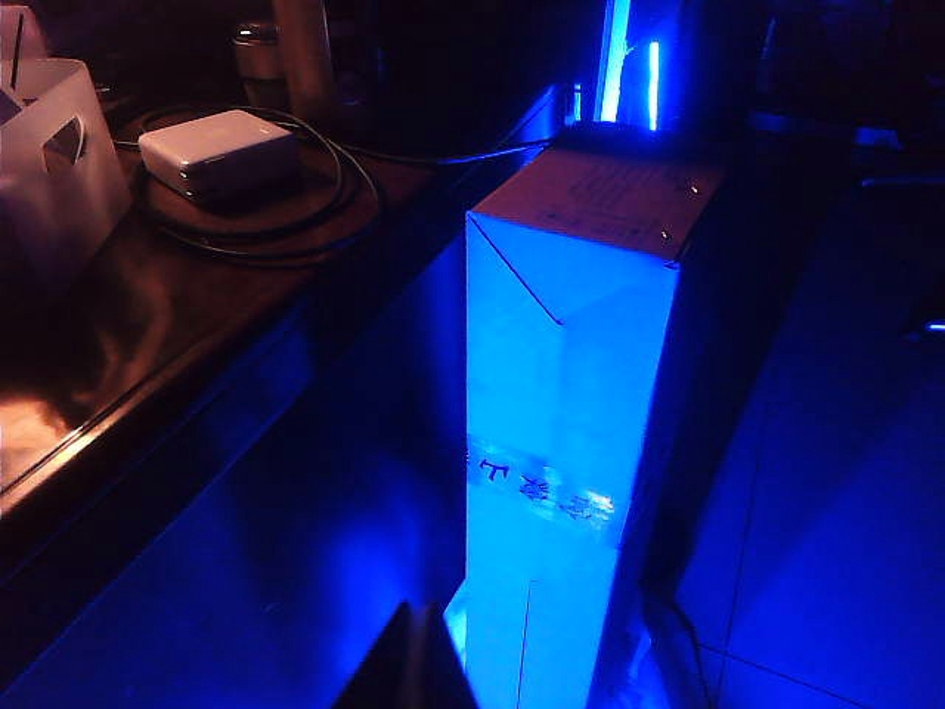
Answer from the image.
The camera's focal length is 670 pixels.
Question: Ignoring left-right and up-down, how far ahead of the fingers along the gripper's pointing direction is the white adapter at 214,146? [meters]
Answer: The forward distance from the fingertips along the gripper's axis to the white adapter at 214,146 is 0.369 meters.

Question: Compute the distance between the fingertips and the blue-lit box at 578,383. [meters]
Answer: From the fingertips, the distance to the blue-lit box at 578,383 comes to 0.290 meters.

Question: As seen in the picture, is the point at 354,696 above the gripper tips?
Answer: No.

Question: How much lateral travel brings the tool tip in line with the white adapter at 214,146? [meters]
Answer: Measured left/right from the fingertips, the white adapter at 214,146 sits 0.168 meters left.

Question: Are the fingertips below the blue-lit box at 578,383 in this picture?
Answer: Yes.

